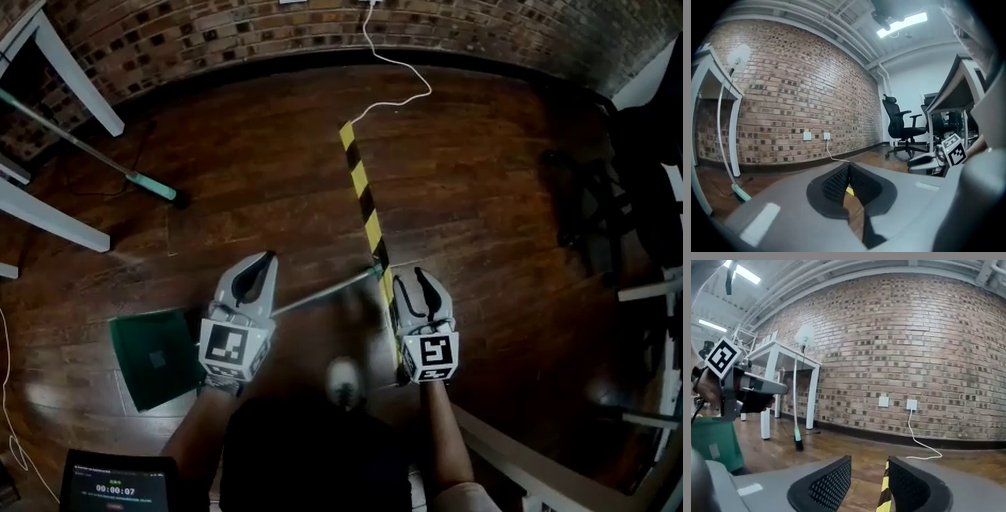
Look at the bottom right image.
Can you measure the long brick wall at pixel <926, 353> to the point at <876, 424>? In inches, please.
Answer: 32.6 inches
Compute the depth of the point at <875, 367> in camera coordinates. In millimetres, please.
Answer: 1016 millimetres
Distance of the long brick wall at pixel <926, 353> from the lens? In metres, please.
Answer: 0.838 metres
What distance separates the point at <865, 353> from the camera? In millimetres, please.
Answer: 1089 millimetres
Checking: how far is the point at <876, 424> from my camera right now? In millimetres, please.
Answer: 911 millimetres
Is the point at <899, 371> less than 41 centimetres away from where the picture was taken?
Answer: No
